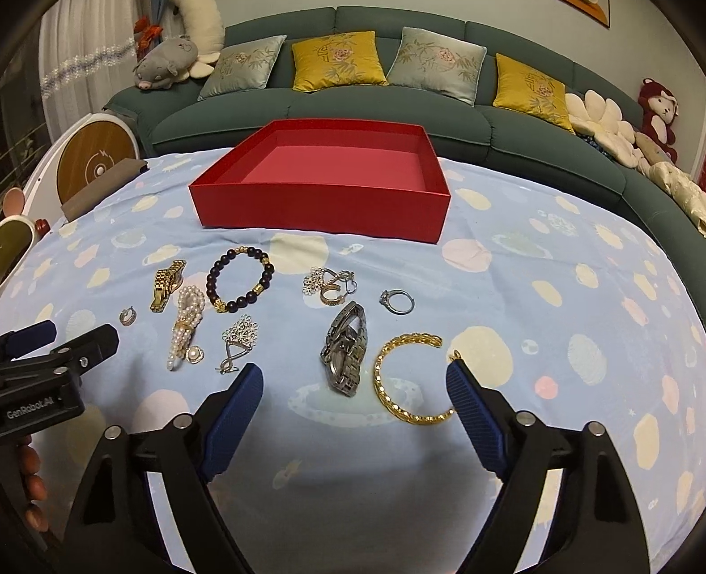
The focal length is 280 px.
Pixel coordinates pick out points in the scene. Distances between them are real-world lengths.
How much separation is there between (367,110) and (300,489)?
95.3 centimetres

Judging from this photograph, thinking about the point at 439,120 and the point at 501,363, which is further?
the point at 439,120

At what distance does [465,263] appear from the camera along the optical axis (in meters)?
0.222

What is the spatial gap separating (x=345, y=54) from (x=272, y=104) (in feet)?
1.532

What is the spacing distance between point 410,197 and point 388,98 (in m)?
0.848

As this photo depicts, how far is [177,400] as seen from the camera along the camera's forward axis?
0.446 ft

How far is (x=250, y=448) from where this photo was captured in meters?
0.122

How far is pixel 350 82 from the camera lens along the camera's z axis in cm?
95.1

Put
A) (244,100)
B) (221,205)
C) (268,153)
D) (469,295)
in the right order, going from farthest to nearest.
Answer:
(244,100)
(268,153)
(221,205)
(469,295)

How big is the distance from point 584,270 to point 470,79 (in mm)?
1146

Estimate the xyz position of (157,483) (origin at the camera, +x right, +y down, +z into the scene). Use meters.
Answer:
(-0.112, 0.113, 0.097)

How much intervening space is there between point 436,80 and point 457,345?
1.234 meters

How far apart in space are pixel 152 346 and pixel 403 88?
1.218 meters

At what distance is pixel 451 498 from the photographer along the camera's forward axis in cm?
10.4

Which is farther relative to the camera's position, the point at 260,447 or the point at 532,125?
the point at 532,125

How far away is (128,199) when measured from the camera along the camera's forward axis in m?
0.316

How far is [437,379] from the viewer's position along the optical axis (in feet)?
0.504

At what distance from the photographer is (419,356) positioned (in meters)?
0.165

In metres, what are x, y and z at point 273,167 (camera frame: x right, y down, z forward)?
(-0.110, -0.166, 0.346)

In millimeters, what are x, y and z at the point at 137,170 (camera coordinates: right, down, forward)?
(-427, -230, 383)

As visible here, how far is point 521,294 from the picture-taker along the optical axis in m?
0.199

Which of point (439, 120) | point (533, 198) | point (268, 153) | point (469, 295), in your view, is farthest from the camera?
point (439, 120)

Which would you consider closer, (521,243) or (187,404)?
(187,404)
